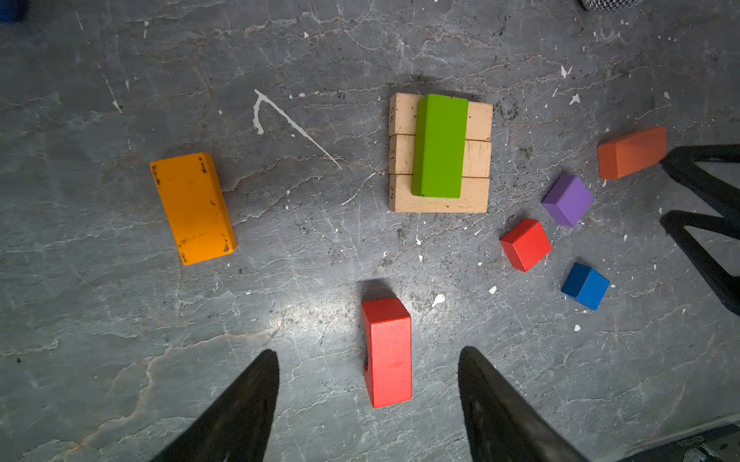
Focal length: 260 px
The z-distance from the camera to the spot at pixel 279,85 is 0.17 metres.
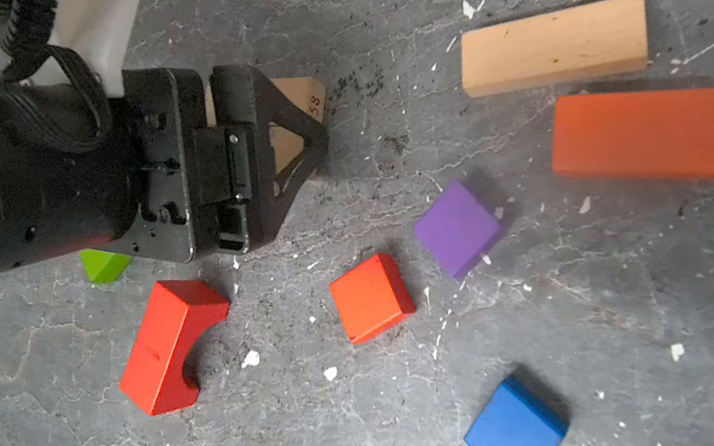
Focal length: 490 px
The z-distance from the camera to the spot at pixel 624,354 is 0.18 metres.
